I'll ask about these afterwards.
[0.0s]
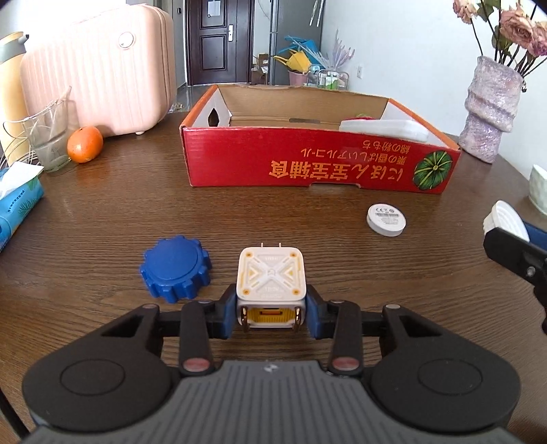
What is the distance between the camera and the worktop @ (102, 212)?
23.5 centimetres, roughly.

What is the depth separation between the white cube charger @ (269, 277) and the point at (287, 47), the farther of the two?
Around 210.7 centimetres deeper.

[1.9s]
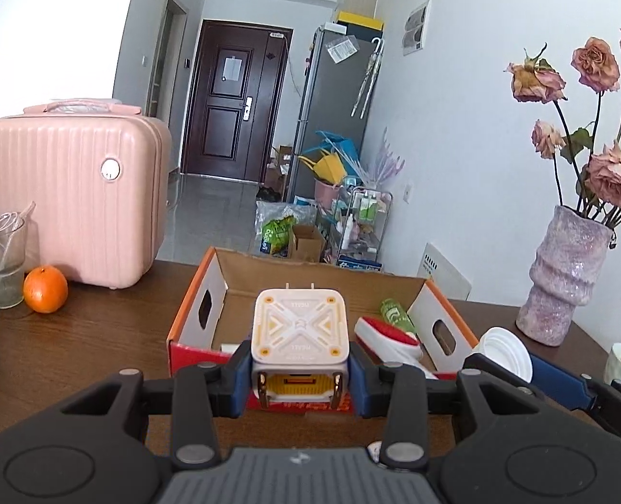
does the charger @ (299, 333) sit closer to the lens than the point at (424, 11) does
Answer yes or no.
Yes

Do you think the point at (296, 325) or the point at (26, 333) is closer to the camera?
I'd say the point at (296, 325).

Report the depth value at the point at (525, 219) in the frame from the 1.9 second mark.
Estimated at 93.8 centimetres.

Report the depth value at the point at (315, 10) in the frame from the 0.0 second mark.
I'd say 199.6 centimetres.

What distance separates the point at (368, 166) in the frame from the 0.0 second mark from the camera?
It's roughly 25.9 centimetres from the lens.

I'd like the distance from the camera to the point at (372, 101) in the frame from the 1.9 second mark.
Its depth is about 279.8 centimetres.

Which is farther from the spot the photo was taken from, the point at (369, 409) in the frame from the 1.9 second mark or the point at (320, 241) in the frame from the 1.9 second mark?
It's the point at (320, 241) in the frame from the 1.9 second mark.

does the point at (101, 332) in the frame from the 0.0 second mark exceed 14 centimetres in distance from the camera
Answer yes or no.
No

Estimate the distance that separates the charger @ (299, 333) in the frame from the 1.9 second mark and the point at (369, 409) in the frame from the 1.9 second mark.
The distance is about 4.7 centimetres.

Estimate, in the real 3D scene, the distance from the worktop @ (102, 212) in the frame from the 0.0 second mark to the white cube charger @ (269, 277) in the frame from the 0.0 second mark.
21.3 centimetres or so.

